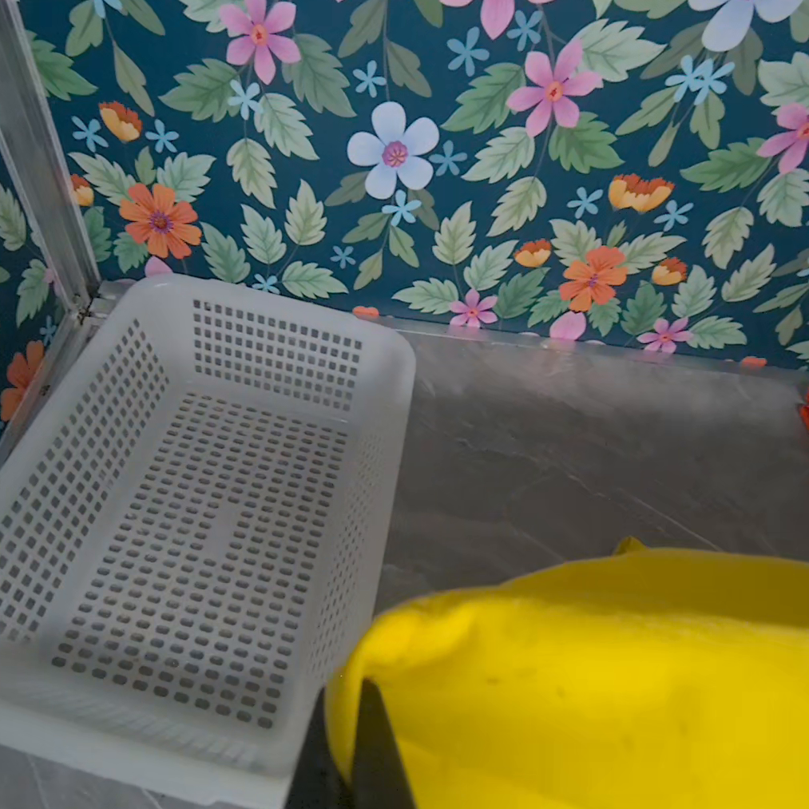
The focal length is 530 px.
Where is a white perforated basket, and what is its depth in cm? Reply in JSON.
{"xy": [141, 608], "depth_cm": 42.4}
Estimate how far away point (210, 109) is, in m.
0.502
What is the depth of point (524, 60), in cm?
45.9
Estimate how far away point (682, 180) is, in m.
0.528
